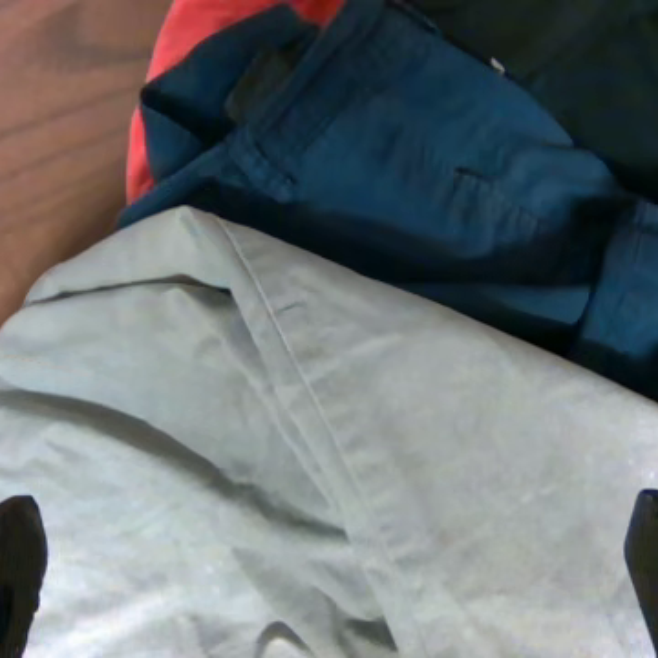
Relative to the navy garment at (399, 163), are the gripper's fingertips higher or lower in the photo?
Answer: lower
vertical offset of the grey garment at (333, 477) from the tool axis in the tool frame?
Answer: 7.3 cm down
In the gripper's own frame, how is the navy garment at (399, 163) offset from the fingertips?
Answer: 3.0 cm right / 2.5 cm up / 21.2 cm forward
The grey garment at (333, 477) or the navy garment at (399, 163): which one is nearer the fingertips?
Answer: the grey garment
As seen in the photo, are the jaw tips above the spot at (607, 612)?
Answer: yes
